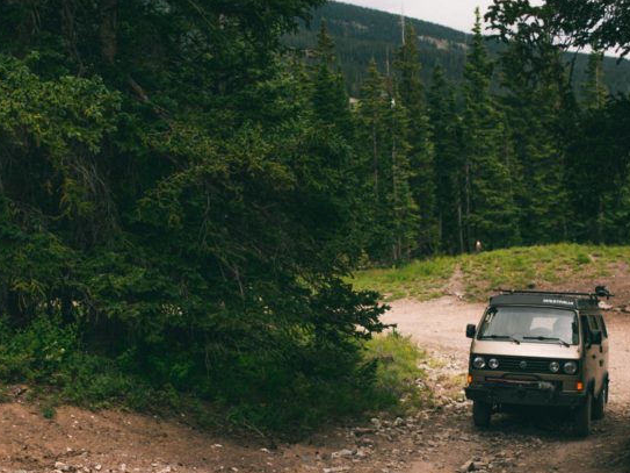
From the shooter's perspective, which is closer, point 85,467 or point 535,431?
point 85,467

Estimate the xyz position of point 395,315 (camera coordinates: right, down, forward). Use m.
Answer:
(3.21, 3.17, 33.14)

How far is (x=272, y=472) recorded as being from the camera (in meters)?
11.2

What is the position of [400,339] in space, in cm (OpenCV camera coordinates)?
(244, 295, 2356)

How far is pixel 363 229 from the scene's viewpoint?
14.3m

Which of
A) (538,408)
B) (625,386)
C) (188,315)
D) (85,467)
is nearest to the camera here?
(85,467)

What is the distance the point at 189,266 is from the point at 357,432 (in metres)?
4.08

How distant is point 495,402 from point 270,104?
6.43 metres

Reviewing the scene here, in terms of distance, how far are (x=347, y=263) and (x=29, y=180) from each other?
544 centimetres

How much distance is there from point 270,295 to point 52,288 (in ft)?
11.2

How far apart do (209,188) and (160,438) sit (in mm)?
4024

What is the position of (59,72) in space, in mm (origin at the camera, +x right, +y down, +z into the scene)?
(-3912, -2506, 12585)

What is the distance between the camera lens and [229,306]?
13.0 meters

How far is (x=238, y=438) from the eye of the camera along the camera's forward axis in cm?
1234

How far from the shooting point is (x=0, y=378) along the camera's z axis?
11.3 metres

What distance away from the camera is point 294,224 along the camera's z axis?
1404 cm

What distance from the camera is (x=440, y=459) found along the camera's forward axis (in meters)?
12.7

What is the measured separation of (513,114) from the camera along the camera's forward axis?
7591cm

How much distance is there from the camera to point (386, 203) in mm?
66321

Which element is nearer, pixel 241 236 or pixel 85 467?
pixel 85 467

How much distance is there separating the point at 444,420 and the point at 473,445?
1.82m

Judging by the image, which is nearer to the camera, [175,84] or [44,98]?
[44,98]

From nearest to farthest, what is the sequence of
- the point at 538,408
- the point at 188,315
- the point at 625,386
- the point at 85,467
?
the point at 85,467, the point at 188,315, the point at 538,408, the point at 625,386
